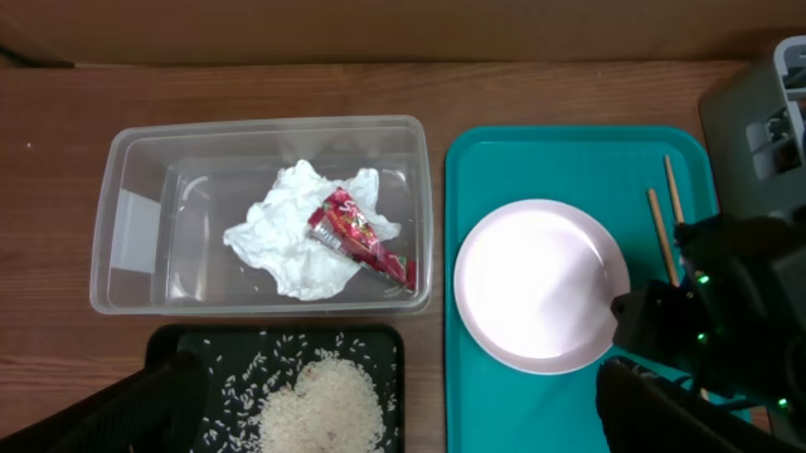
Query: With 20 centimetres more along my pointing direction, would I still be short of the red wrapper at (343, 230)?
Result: yes
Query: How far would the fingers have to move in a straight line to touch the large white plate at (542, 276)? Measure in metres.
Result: 0.395 metres
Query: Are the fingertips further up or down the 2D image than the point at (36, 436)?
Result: up
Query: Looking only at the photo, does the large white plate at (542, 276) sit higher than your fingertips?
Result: yes
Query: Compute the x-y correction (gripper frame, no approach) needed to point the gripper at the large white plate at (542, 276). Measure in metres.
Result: 0.154 metres right, 0.179 metres down
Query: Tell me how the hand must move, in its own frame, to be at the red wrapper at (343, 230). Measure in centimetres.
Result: 6.4 centimetres left, 11.9 centimetres down, 31.1 centimetres forward
